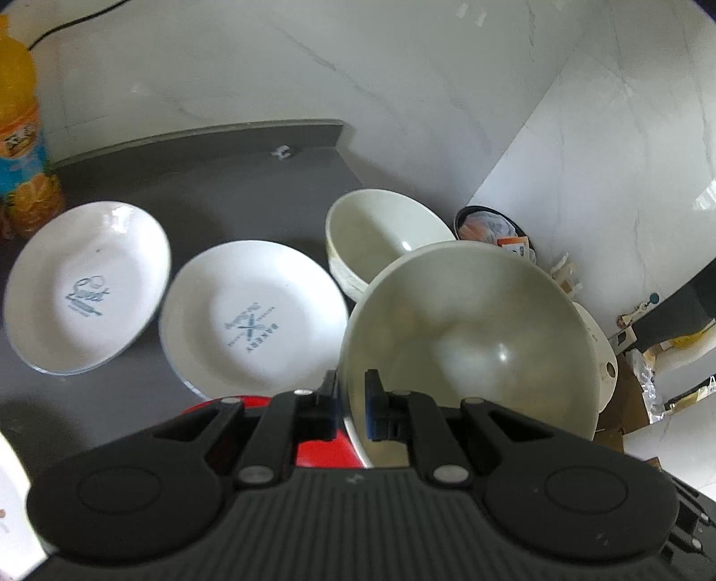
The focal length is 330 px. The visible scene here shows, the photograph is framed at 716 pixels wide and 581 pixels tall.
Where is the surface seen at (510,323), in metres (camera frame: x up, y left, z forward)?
(-0.016, -0.101, 0.199)

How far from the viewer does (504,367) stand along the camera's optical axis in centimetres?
20.2

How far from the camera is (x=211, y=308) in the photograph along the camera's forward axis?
0.306 metres

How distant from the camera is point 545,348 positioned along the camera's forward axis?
18.4 centimetres

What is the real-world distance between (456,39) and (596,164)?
46.4cm

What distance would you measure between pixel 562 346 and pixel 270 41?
0.452 metres

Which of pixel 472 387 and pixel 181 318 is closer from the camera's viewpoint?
pixel 472 387

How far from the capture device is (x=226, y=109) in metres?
0.381

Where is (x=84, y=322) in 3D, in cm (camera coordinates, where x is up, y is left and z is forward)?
(-2.3, 27.0, 25.1)

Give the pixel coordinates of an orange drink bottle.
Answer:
(23, 129)

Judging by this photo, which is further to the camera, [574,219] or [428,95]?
[574,219]

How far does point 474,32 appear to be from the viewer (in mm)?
416

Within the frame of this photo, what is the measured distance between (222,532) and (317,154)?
0.535 meters

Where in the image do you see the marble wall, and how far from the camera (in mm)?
(358,67), 416 mm

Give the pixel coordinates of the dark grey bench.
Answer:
[215,179]

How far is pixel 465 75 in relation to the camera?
1.663ft

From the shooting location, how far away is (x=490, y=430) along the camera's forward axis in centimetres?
7.4

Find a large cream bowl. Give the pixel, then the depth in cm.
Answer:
[469, 339], 20.9 cm

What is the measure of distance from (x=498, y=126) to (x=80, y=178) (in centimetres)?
86.3

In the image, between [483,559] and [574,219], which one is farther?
[574,219]

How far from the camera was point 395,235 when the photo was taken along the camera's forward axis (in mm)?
400
